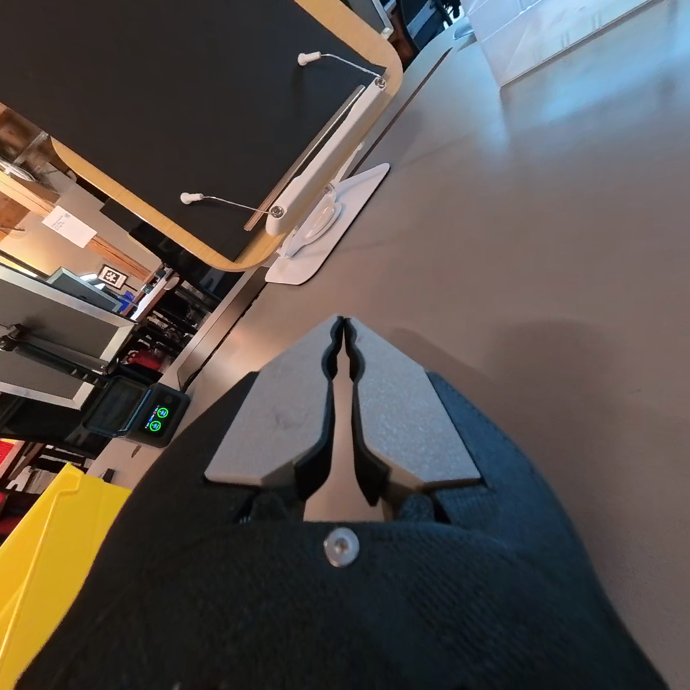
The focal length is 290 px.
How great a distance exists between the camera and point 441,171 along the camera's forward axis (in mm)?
313

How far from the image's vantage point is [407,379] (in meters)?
0.09

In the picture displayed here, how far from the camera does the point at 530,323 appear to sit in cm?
15.8

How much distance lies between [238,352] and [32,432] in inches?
79.14

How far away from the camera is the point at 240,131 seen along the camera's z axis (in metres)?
0.30

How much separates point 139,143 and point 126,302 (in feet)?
11.47

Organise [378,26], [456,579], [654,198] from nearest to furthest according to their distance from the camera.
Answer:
[456,579], [654,198], [378,26]

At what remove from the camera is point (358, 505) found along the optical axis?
0.17 meters

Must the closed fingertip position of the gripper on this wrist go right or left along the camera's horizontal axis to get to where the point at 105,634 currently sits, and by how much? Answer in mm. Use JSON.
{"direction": "left", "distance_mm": 33}

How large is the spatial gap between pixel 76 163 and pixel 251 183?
15.9 cm

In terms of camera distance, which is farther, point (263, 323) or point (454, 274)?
point (263, 323)

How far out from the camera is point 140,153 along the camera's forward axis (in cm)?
28.2

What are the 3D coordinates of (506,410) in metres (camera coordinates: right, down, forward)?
(0.079, 0.032, 0.142)

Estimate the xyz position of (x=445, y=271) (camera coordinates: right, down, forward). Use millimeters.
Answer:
(78, -57, 224)

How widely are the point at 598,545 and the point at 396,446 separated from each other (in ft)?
0.30

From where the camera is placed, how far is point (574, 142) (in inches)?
8.28

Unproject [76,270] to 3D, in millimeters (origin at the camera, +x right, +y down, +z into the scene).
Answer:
(-4095, -1141, 4407)

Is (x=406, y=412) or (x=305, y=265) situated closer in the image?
(x=406, y=412)

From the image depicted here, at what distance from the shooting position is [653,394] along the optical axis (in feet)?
0.37

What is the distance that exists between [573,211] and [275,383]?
20.9 centimetres

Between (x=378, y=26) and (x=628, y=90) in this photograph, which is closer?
(x=628, y=90)

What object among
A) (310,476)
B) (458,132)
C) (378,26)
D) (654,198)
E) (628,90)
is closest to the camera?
(310,476)

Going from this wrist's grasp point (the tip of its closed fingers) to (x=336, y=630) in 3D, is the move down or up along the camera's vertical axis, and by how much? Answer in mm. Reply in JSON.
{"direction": "down", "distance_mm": 56}

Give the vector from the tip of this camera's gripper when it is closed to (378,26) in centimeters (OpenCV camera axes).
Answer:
(9.2, -83.9, 62.5)

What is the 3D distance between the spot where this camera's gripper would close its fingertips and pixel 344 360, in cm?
9.5

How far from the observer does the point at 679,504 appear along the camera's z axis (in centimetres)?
9.3

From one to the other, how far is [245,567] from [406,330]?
0.18 metres
